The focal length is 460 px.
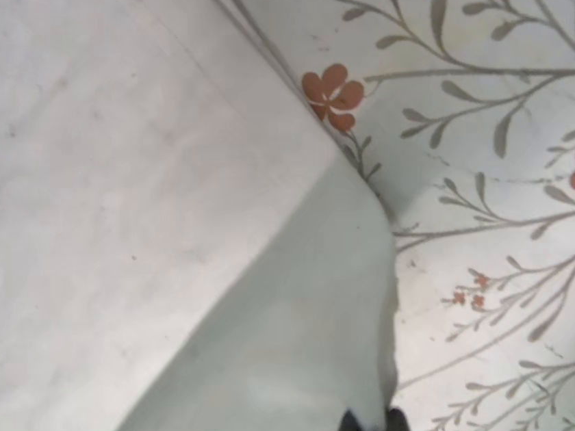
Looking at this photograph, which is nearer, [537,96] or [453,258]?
[537,96]

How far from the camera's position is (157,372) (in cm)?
18.1

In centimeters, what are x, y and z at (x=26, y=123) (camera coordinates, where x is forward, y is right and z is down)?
(16.2, -7.9, -2.8)

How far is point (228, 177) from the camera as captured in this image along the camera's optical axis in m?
0.147

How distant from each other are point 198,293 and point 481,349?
94 millimetres

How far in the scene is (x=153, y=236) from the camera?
162 millimetres

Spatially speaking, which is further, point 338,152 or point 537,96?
point 338,152

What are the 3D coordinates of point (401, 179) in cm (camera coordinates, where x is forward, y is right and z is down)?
(13.1, 3.4, -1.0)

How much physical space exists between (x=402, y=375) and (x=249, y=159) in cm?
8.3

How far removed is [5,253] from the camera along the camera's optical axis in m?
0.182

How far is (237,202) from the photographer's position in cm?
14.9

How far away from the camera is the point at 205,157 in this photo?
148 millimetres

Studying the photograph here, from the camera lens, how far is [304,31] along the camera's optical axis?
125 mm

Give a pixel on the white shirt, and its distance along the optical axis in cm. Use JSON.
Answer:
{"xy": [29, 198], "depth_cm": 17.2}

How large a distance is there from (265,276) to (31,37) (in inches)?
3.81

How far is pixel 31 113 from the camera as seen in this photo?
160mm

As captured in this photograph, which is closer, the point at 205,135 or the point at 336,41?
the point at 336,41
